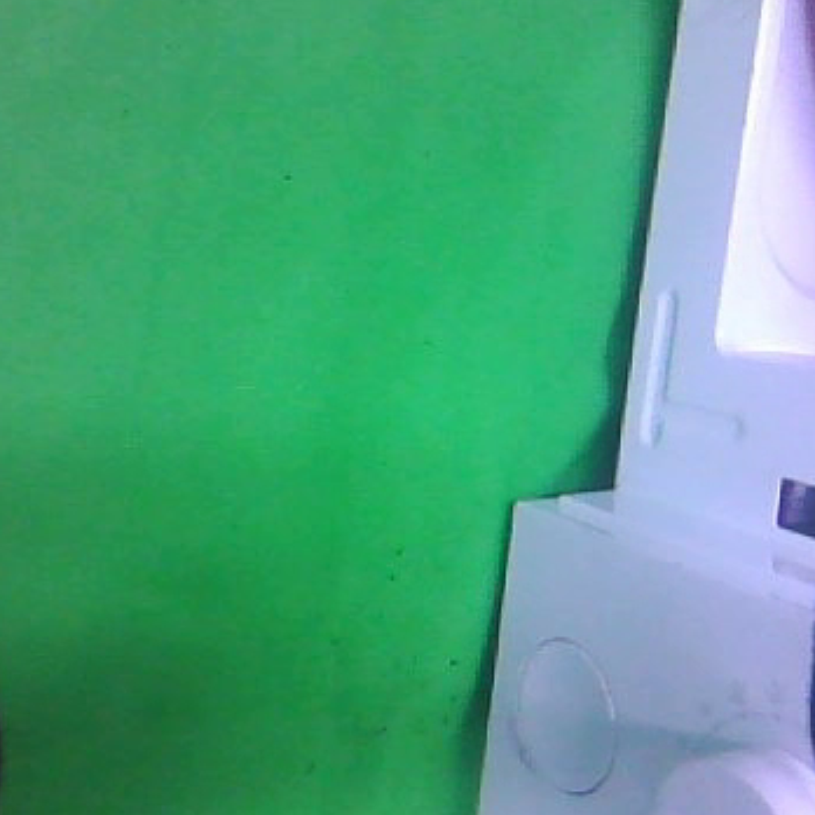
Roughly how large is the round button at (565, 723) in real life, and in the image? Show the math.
Actual size ≈ 3.5 cm
Endpoints: (565, 640), (565, 792)
Apparent size = 792 - 640 = 152 px
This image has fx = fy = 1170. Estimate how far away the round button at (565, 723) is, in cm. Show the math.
Depth = focal length × actual size / apparent size = 1170 × 3.5 / 152 = 26.9 cm
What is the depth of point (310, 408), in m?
0.289
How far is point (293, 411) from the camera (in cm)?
28.6
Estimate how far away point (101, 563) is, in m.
0.268
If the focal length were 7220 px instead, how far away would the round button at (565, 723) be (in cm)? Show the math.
Depth = focal length × actual size / apparent size = 7220 × 3.5 / 152 = 166.2 cm
